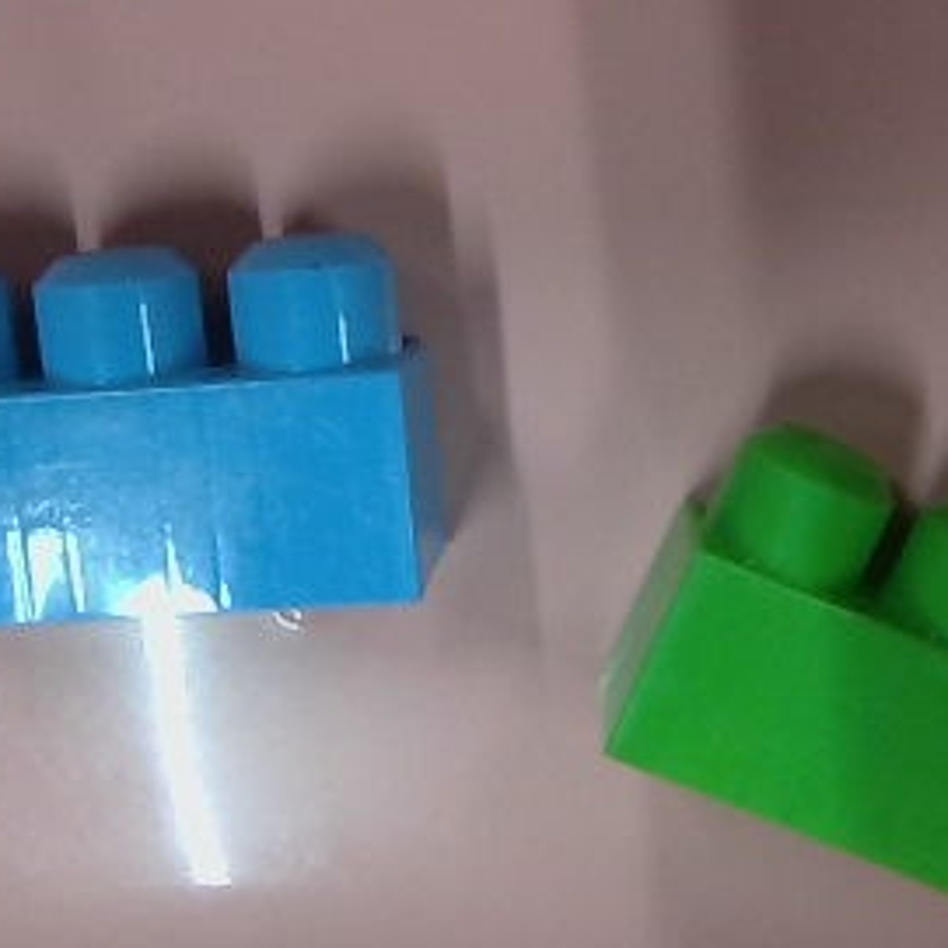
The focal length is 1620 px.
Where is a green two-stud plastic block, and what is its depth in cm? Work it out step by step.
Location: (827, 676)
Endpoints: (776, 820), (900, 530)
Apparent size = √((900 − 776)² + (820 − 530)²) = 315 px
Actual size ≈ 5.4 cm
Depth = focal length × actual size ÷ apparent size = 1620 × 5.4 ÷ 315 = 27.8 cm
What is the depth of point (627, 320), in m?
0.28
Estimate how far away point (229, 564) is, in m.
0.25
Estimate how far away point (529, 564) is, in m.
0.29
